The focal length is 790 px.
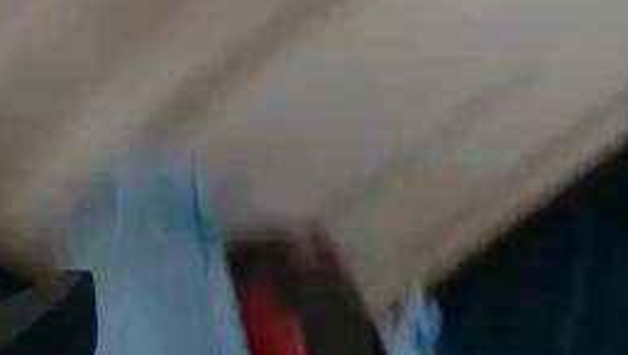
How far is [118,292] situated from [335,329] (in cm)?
7.8

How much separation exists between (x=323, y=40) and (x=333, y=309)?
0.094 metres

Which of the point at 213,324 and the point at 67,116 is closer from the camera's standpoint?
the point at 213,324

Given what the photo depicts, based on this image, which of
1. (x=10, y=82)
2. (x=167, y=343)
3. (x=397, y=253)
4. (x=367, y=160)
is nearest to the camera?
(x=167, y=343)

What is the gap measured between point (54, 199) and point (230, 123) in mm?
73

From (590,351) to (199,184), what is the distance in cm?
22.1

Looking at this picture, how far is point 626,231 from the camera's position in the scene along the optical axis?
35.7 cm

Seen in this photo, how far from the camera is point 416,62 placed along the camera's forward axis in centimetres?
29.4

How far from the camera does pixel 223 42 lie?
275mm

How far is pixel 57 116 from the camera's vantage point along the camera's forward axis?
0.916 feet

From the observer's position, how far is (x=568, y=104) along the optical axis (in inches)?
12.48

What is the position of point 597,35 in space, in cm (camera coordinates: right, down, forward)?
(10.7, -5.4, 30.2)

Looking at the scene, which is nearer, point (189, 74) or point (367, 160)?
point (189, 74)

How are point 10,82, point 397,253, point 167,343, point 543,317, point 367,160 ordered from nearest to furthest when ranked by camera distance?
point 167,343, point 10,82, point 367,160, point 397,253, point 543,317

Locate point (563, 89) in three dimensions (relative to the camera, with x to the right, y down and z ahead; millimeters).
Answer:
(98, -35, 313)

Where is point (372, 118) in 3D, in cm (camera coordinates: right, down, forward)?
(2.2, -2.2, 30.3)

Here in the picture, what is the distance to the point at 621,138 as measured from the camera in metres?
0.332

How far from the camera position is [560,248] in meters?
0.357

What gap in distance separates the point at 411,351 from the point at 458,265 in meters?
0.044

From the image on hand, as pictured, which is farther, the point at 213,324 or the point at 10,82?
the point at 10,82

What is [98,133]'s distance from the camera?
0.939 feet

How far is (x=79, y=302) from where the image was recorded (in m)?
0.099

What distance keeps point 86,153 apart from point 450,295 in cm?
17.4
